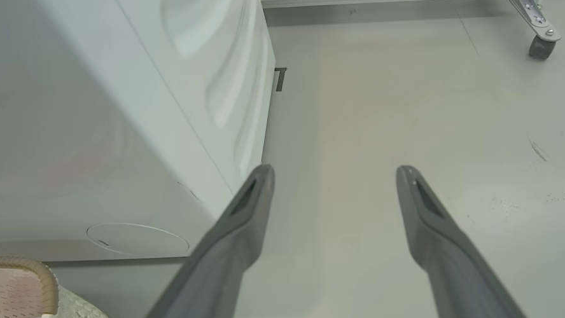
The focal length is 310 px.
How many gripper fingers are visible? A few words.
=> Two fingers
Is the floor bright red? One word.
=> No
Depth check: is the spot at (30, 162) in front of the caster near (541, 41) from the camera's point of view?
=> Yes.
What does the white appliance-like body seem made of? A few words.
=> Painted metal or plastic
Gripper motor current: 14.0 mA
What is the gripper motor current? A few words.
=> 14.0 mA
